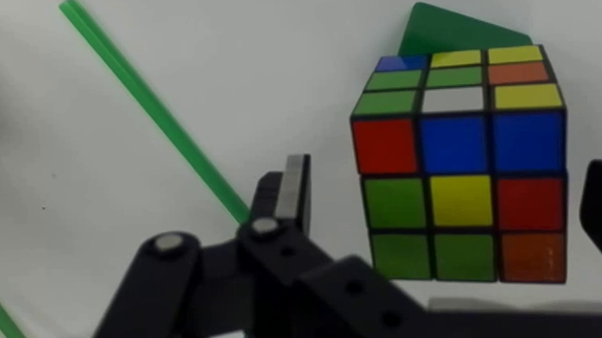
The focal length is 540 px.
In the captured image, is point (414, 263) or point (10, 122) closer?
point (414, 263)

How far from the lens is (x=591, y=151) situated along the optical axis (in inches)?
9.26

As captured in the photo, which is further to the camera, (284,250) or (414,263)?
(414,263)

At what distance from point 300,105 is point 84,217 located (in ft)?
0.521

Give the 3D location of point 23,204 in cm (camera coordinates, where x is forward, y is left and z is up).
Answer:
(34.2, 16.8, -2.1)

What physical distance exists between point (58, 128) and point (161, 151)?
6.1 cm

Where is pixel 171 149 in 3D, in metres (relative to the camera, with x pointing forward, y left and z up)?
(0.294, 0.069, 0.011)

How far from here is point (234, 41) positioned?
25.4 cm

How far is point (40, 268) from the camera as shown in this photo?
0.367 meters

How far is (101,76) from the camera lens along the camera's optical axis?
0.283 m

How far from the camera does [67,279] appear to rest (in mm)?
365

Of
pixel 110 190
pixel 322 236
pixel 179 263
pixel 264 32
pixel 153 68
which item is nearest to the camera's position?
pixel 179 263

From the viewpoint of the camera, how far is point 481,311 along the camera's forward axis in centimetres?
9.0

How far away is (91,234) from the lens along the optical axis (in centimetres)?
34.0

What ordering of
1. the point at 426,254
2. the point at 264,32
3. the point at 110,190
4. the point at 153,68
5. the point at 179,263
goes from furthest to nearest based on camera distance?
the point at 110,190
the point at 153,68
the point at 264,32
the point at 426,254
the point at 179,263

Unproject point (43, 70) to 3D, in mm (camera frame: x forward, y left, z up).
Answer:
(290, 135, 52)

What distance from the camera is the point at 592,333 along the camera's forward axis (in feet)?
0.281

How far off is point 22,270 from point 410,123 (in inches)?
12.73

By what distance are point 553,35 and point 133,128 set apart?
0.211 meters

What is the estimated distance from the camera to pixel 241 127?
27.6cm

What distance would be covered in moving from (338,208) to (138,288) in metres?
0.189

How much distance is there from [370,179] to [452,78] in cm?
4.0

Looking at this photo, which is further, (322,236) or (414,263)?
(322,236)
